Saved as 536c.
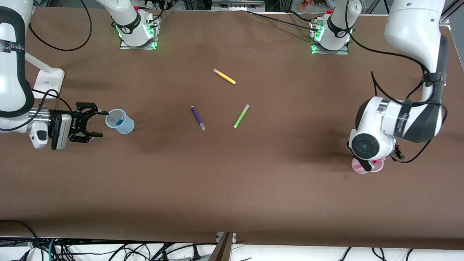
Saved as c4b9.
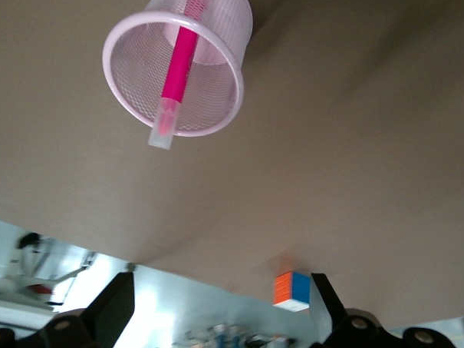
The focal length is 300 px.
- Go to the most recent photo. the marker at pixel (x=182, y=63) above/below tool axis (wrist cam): Up 0.12 metres
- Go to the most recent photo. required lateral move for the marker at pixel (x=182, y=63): Left
